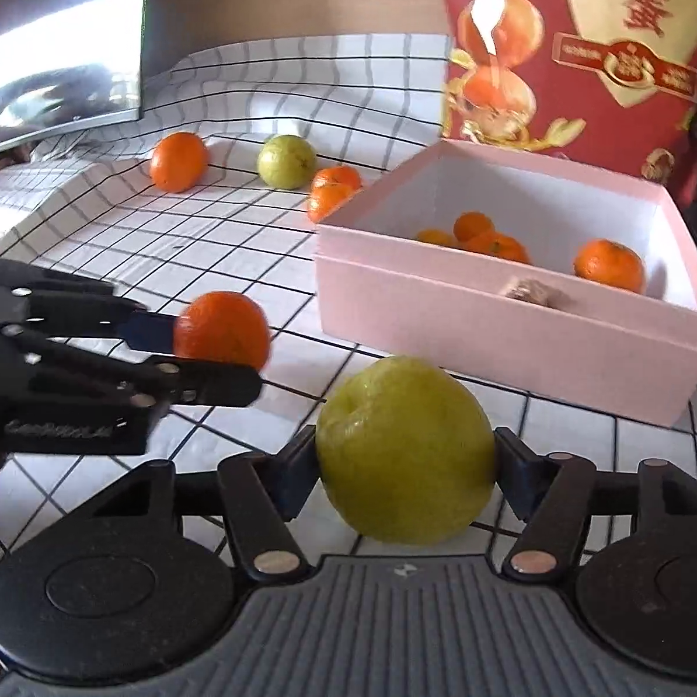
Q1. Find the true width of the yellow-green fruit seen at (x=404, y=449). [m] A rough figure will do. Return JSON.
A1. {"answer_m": 0.05}

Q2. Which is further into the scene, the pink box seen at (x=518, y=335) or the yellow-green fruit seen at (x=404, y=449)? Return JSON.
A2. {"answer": "pink box"}

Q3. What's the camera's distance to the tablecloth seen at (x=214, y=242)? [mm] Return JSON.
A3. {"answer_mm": 339}

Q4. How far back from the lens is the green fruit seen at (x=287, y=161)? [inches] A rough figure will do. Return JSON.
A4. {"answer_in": 16}

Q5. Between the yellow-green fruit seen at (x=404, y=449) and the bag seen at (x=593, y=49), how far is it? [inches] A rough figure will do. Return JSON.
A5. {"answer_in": 13}

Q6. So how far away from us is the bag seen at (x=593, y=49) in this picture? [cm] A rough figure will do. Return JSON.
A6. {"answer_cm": 26}

